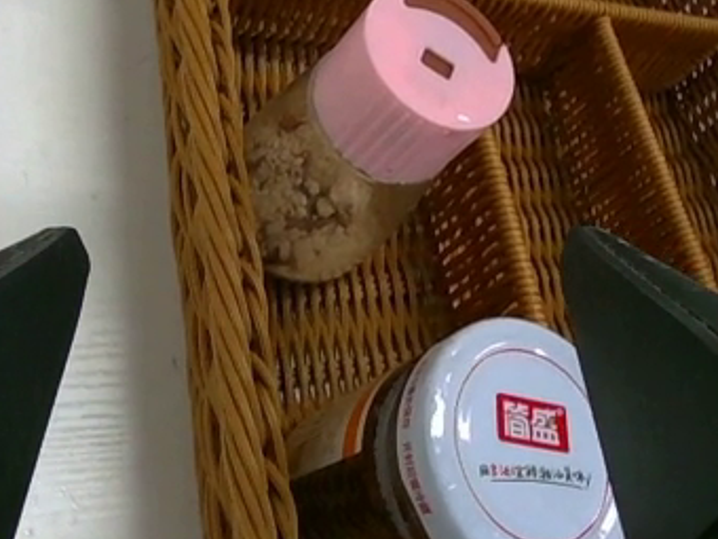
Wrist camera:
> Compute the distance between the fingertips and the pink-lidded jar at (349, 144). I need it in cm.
7.9
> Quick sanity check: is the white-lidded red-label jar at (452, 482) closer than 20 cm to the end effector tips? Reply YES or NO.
YES
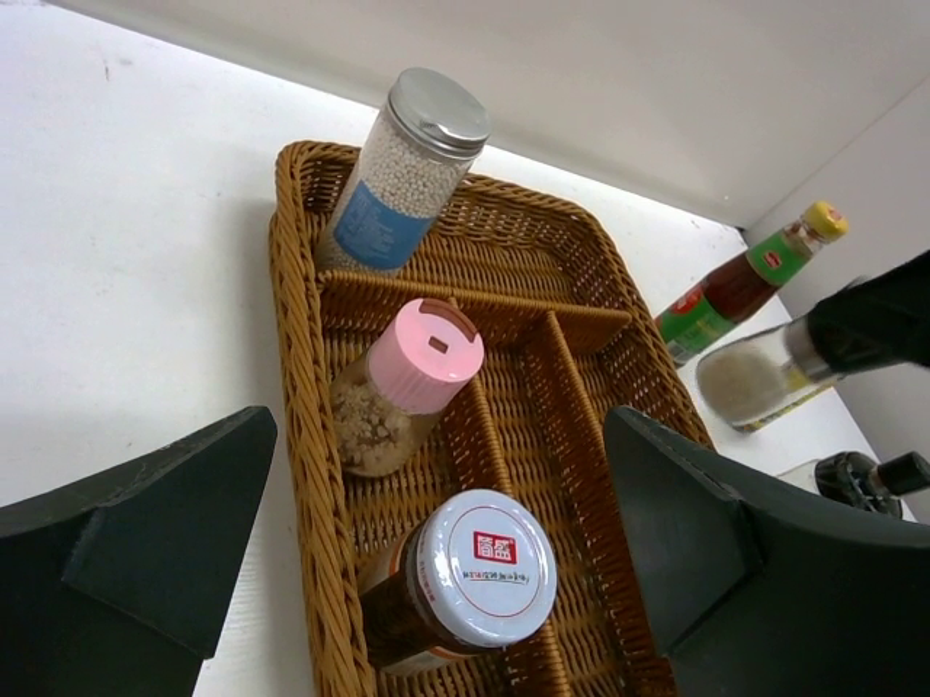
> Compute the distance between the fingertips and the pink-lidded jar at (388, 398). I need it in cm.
12.4
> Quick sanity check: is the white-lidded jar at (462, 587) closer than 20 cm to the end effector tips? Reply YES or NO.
YES
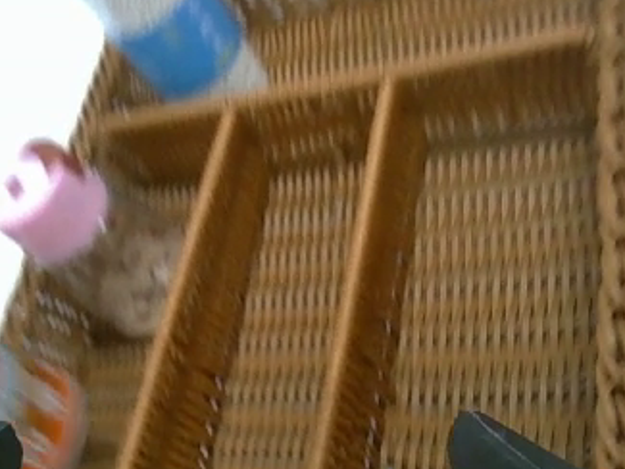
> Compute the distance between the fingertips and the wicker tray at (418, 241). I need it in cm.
22.8
